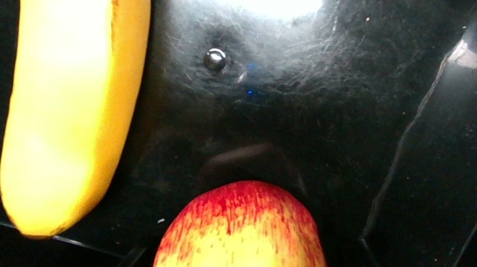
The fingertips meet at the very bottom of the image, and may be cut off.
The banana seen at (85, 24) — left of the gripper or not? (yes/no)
yes
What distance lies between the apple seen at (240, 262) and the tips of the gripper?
0.067 meters in a straight line.
